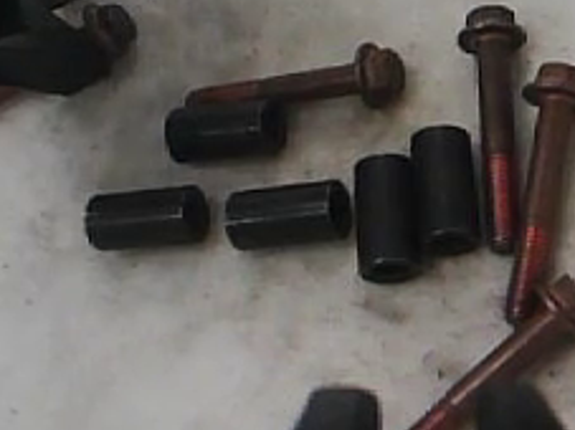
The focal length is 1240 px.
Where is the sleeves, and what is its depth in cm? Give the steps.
Position in the image: (150, 221)
Edge pixels: (84, 225), (210, 213)
Apparent size = √((210 − 84)² + (225 − 213)²) = 127 px
Physical size ≈ 3.8 cm
Depth = focal length × physical size ÷ apparent size = 1240 × 3.8 ÷ 127 = 37.1 cm
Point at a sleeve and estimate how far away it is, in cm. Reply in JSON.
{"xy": [226, 127], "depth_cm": 37.6}
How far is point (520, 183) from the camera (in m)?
0.347
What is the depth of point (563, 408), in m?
0.319
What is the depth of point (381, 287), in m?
0.351
